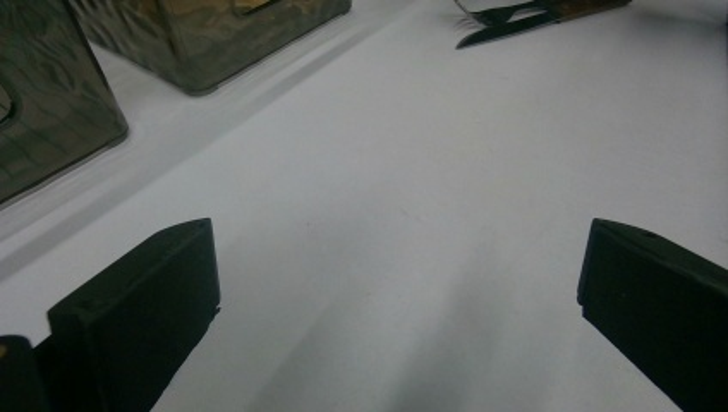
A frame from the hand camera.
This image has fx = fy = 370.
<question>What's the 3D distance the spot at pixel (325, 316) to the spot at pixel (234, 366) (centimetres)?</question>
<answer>Approximately 3.3 cm</answer>
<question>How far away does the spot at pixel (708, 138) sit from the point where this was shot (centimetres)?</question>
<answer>Approximately 22.0 cm</answer>
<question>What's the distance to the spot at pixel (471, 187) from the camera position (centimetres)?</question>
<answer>Approximately 17.8 cm</answer>
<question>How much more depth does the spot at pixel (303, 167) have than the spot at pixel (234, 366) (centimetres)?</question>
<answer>Approximately 5.6 cm</answer>
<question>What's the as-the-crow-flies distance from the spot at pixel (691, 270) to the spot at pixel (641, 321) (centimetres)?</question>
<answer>Approximately 1.3 cm</answer>
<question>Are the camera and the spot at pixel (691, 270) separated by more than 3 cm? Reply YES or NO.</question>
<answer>YES</answer>
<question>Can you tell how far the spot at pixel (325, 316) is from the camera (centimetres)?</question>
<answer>Approximately 13.3 cm</answer>
